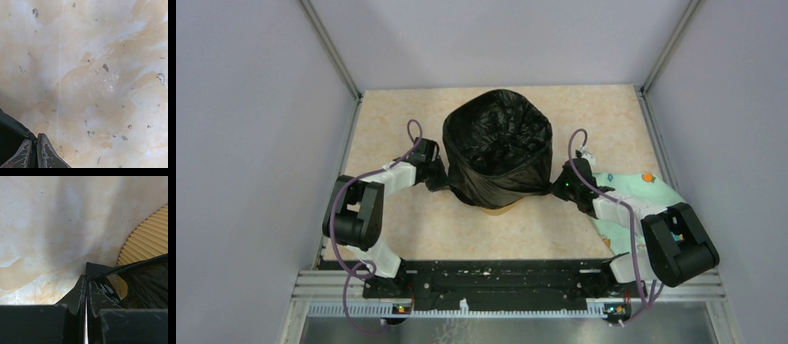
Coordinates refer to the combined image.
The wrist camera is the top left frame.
camera range to pixel column 149, row 106	14.3cm.
pixel column 118, row 84 range from camera	14.7cm.
distance from pixel column 131, row 151 to pixel column 41, row 105	6.4cm.
camera range to pixel column 99, row 80	15.0cm.
pixel column 80, row 15 range from camera	14.9cm.
pixel column 118, row 84 to pixel column 99, row 80 dist	1.1cm.
pixel column 41, row 105 z-depth	16.3cm.
